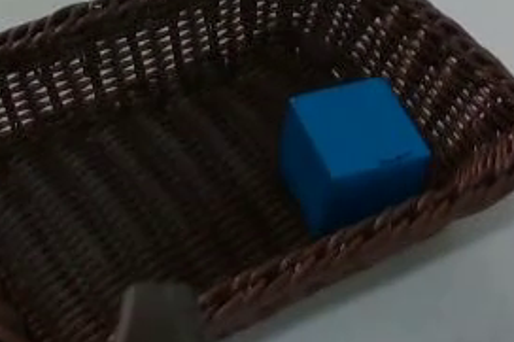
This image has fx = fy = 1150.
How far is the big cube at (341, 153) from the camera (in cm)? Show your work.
Real size ≈ 7.1 cm
Opposite edges: (282, 180), (413, 121)
Apparent size = √((413 - 282)² + (180 - 121)²) = 144 px
Distance from the camera = focal length · real size / apparent size = 1150 · 7.1 / 144 = 56.7 cm
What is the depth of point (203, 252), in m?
0.558
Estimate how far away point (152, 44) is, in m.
0.617
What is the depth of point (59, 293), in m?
0.538
